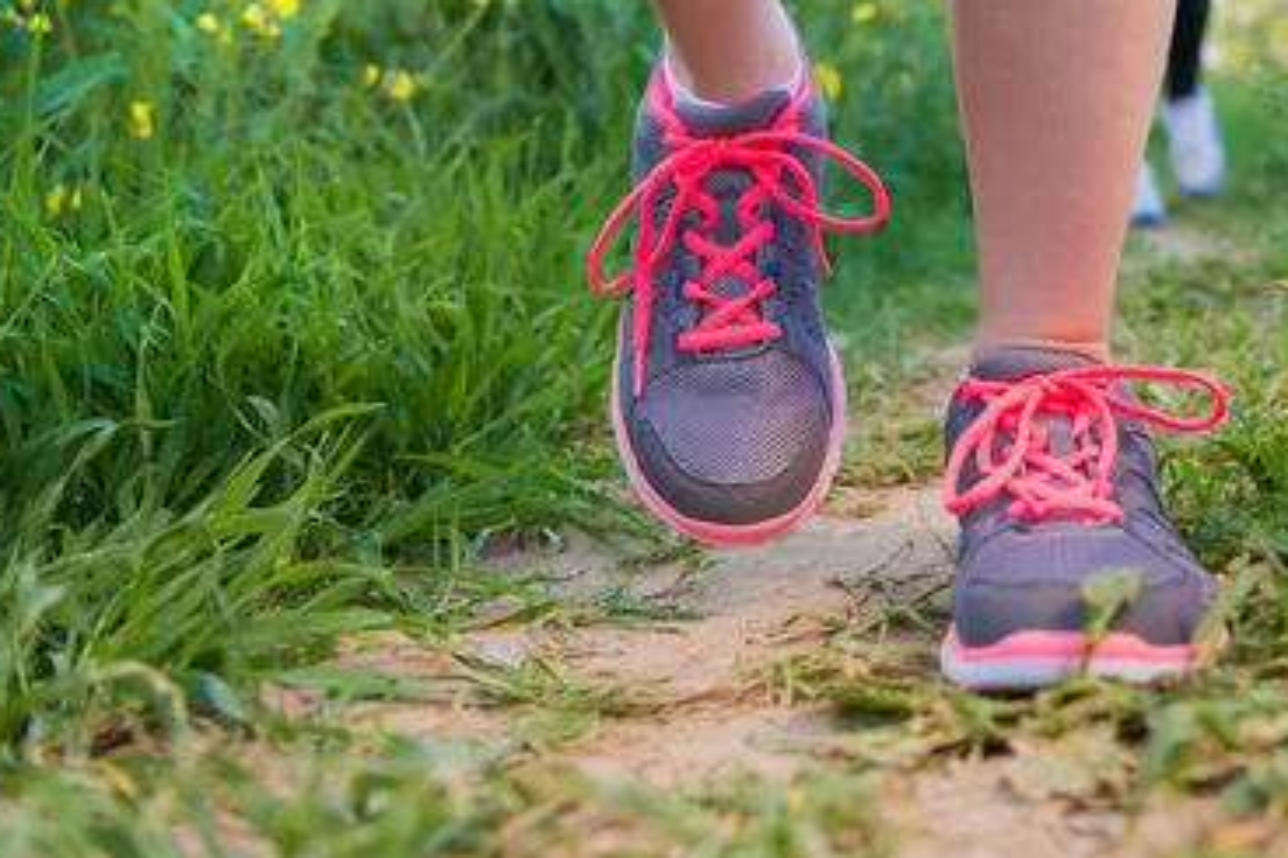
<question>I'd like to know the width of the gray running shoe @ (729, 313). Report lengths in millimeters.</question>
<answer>Around 89 mm, I'd say.</answer>
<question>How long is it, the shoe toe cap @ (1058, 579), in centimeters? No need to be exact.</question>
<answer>Estimated 9 cm.</answer>
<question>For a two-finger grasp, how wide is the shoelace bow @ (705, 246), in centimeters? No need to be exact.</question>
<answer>Best guess: 10 cm.</answer>
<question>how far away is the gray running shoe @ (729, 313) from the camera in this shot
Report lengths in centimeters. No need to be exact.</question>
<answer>111 cm from the camera.</answer>
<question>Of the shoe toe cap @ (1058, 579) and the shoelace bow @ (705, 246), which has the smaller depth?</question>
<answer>That would be the shoe toe cap.</answer>
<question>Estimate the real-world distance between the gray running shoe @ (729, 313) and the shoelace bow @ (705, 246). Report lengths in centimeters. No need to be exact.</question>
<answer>Around 3 cm.</answer>
